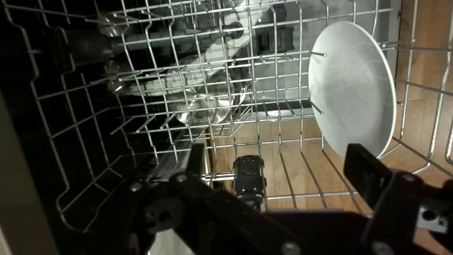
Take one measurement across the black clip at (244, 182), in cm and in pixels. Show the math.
Physical span ≈ 5.6 cm
Edges: (232, 182), (266, 183)
Span in pixels = √((266 - 232)² + (183 - 182)²) = 34 px
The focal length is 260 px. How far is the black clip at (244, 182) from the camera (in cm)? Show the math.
Depth = focal length × physical span / span in pixels = 260 × 5.6 / 34 = 42.8 cm
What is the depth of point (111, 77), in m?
0.450
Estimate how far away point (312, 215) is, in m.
0.095
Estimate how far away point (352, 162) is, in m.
0.152
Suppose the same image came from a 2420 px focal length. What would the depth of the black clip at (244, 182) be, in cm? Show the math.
Depth = focal length × physical span / span in pixels = 2420 × 5.6 / 34 = 398.6 cm
